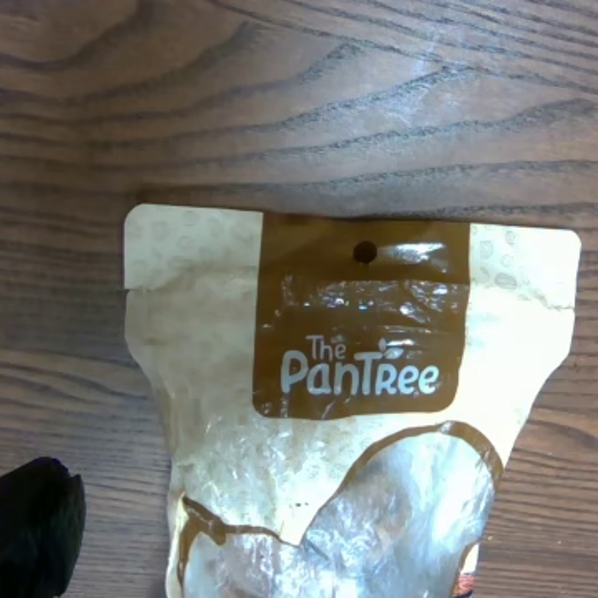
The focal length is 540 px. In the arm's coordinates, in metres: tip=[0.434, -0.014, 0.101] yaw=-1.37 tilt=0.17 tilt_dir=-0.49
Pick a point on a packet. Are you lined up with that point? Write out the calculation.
Packet: pixel (349, 343)
Spot straight below the gripper: (301, 325)
Offset right in the picture ≈ 0.015 m
Offset up in the picture ≈ -0.006 m
Picture right, in the arm's axes = (cos(yaw), sin(yaw)) = (cos(-1.37), sin(-1.37)) = (0.199, -0.980)
Picture up, in the arm's axes = (-sin(yaw), cos(yaw)) = (0.980, 0.199)
Move = offset right × picture right + offset up × picture up = 0.015 × (0.199, -0.980) + (-0.006) × (0.980, 0.199) = (-0.003, -0.016) m
Goal = tip + move = (0.434, -0.014) + (-0.003, -0.016) = (0.431, -0.030) m
Distance to move = √((-0.003)² + (-0.016)²) = 0.016 m
Lined up (within 0.02 m)? 0.016 < 0.02, so yes
